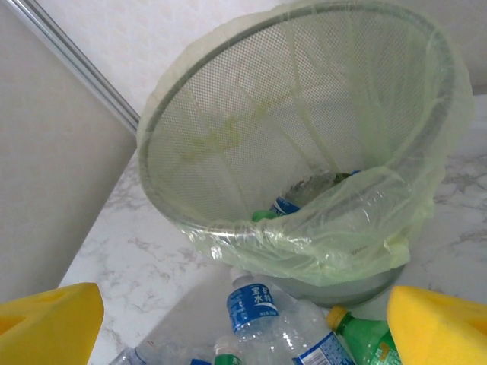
so is the bottle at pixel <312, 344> within 12 cm of the fingertips in a straight line or what? Yes or no?

no

So, are my fingers currently left of the yellow cap at pixel <338, 312>? Yes or no?

yes

